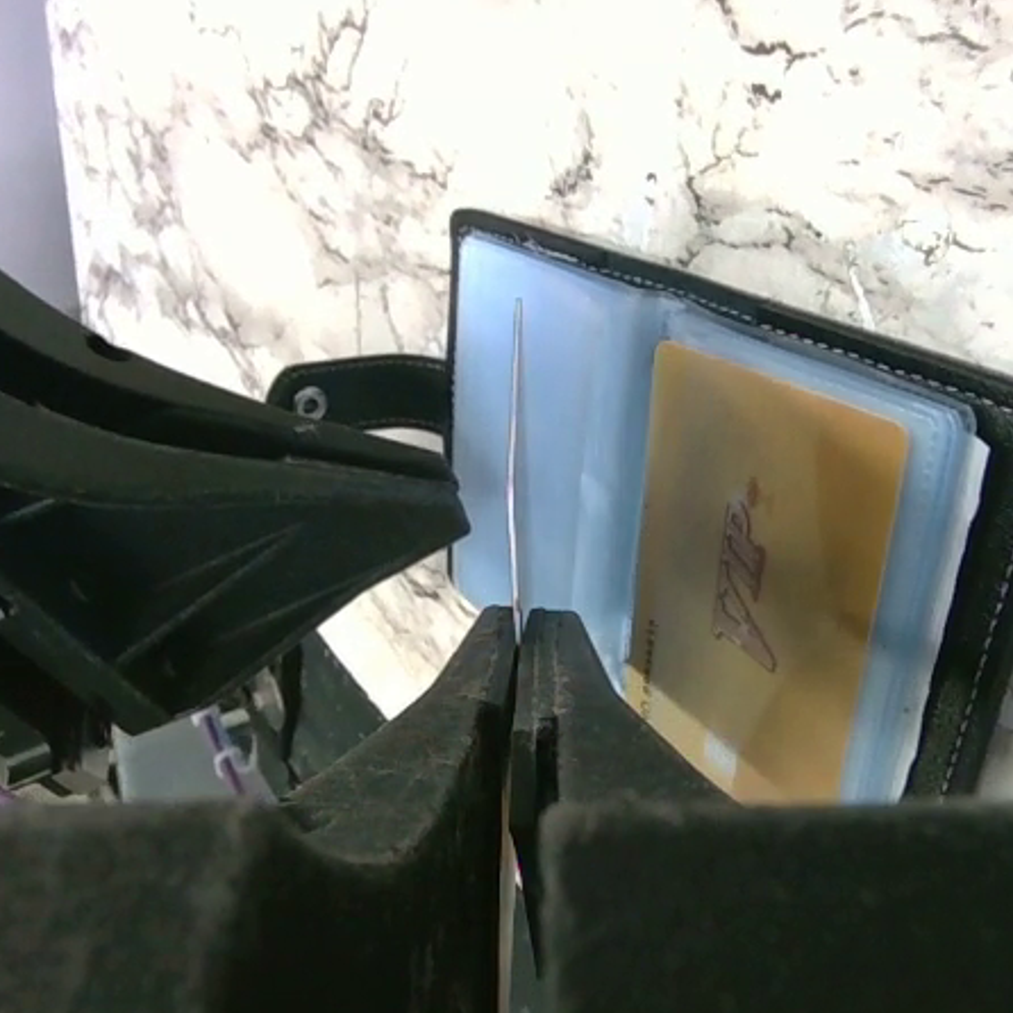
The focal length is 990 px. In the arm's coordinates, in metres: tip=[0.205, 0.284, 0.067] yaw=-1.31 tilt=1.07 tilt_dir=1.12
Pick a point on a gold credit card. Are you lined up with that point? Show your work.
Gold credit card: at (771, 459)
Going straight down, the gripper lands at: (732, 570)
Gap right in the picture ≈ 0.008 m
Gap up in the picture ≈ 0.022 m
Picture right, in the arm's axes = (cos(yaw), sin(yaw)) = (cos(-1.31), sin(-1.31)) = (0.258, -0.966)
Picture up, in the arm's axes = (-sin(yaw), cos(yaw)) = (0.966, 0.258)
Move = gap right · picture right + gap up · picture up = 0.008 · (0.258, -0.966) + 0.022 · (0.966, 0.258) = (0.023, -0.002) m
Target = tip + move = (0.205, 0.284) + (0.023, -0.002) = (0.228, 0.282) m
Distance to move = √(0.023² + (-0.002)²) = 0.023 m
Lined up (within 0.02 m)? 0.023 ≥ 0.02, so no
